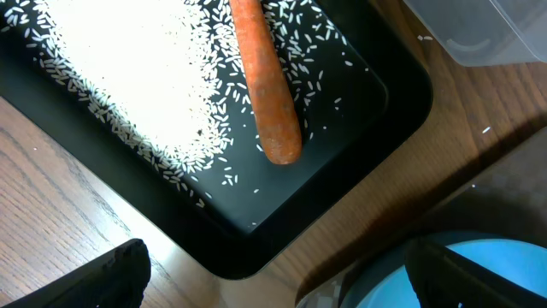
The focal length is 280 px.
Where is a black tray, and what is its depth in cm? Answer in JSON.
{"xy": [209, 232], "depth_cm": 21.2}
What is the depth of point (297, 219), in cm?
19.3
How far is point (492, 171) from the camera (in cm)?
22.1
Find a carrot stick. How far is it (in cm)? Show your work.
Position in the image: (272, 103)
Endpoints: (247, 85), (284, 76)
Size in the image = sqrt((284 - 247)**2 + (85 - 76)**2) = 38 px
Actual size ~ 2.5 cm
Distance = focal length * actual size / size in the image = 280 * 2.5 / 38 = 18.4 cm
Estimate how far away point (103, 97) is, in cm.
19.4
